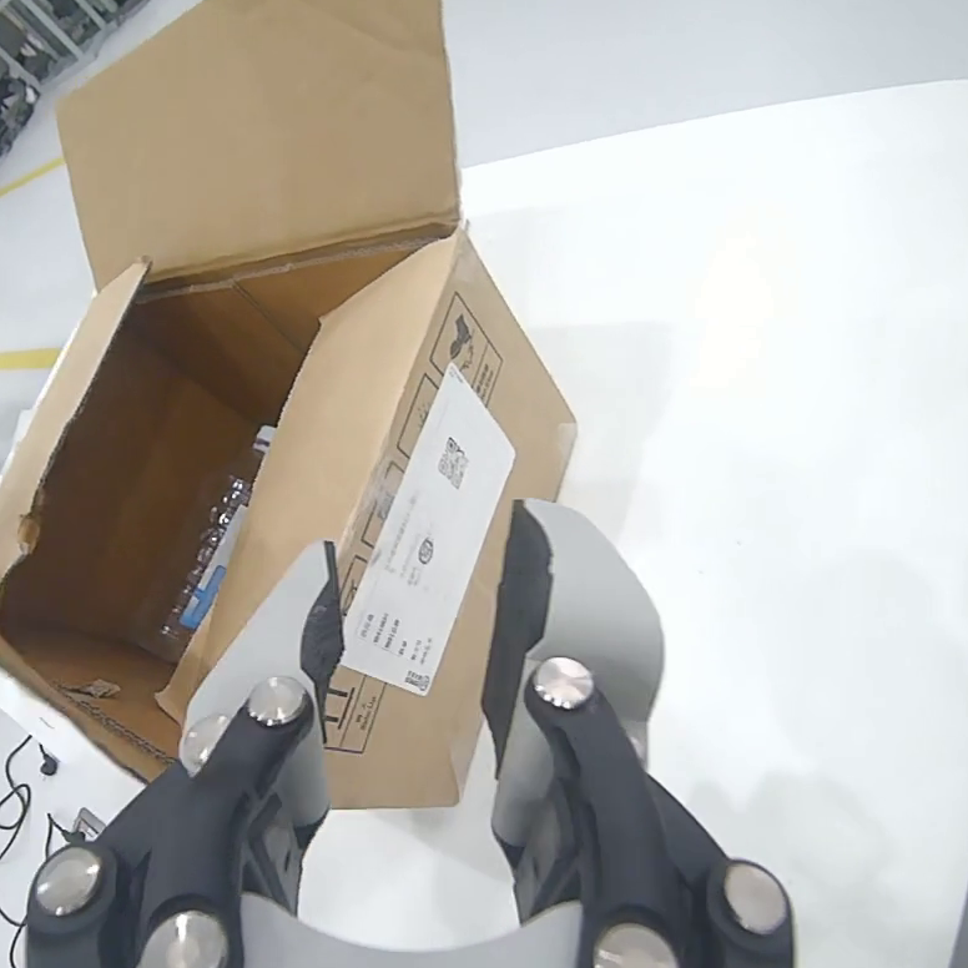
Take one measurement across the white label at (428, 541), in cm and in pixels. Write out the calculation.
Actual size ≈ 12.6 cm
Edges: (378, 678), (480, 402)
Size in pixels = √((480 - 378)² + (678 - 402)²) = 294 px
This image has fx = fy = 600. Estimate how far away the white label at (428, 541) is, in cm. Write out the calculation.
Depth = focal length · actual size / size in pixels = 600 · 12.6 / 294 = 25.7 cm
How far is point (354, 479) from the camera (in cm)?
22.2
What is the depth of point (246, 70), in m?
0.25
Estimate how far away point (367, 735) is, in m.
0.24
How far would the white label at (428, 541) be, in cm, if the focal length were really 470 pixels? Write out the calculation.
Depth = focal length · actual size / size in pixels = 470 · 12.6 / 294 = 20.1 cm
